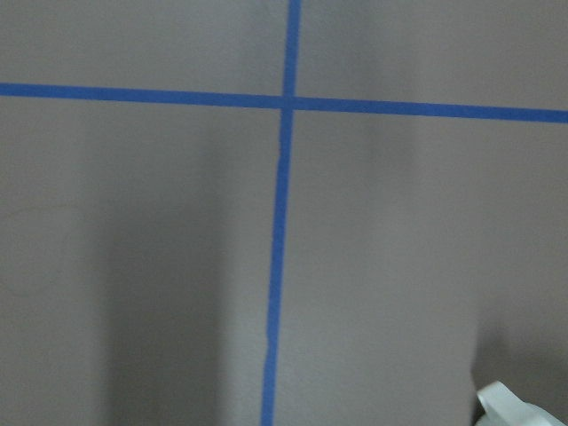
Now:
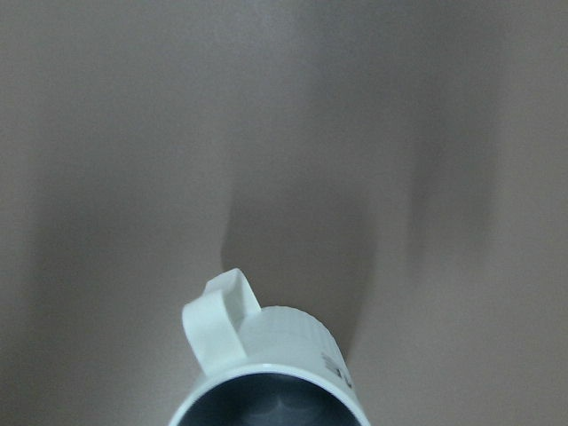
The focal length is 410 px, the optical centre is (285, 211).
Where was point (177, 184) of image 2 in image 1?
[439, 317]
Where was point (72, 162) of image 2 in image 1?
[361, 305]
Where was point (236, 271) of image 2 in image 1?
[504, 387]
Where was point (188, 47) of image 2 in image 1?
[444, 217]
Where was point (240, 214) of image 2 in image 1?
[486, 337]
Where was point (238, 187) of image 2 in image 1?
[484, 318]
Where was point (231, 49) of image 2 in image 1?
[475, 217]
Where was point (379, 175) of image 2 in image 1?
out of view
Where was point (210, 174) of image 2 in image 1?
[463, 309]
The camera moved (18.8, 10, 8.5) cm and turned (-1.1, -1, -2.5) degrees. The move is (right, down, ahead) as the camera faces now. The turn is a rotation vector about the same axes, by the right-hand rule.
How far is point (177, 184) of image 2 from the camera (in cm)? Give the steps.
Same point in image 1: (439, 317)
Lens distortion: small
Corrected for the turn = (439, 317) rotated by (1.1, 1, 2.5) degrees = (442, 316)
Parallax in x = 442 - 177 = 265 px
Pixels from centre = 442 - 285 = 157 px
Depth = (focal length × move right - pixels from centre × move ahead) / parallax = (410 × 18.8 - 157 × 8.5) / 265 = (7708 - 1334.5) / 265 = 6373.5 / 265 = 24.1 cm
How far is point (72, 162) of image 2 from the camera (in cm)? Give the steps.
Same point in image 1: (361, 305)
Lens distortion: small
Corrected for the turn = (361, 305) rotated by (1.1, 1, 2.5) degrees = (364, 300)
Parallax in x = 364 - 72 = 292 px
Pixels from centre = 364 - 285 = 79 px
Depth = (focal length × move right - pixels from centre × move ahead) / parallax = (410 × 18.8 - 79 × 8.5) / 292 = (7708 - 671.5) / 292 = 7036.5 / 292 = 24.1 cm
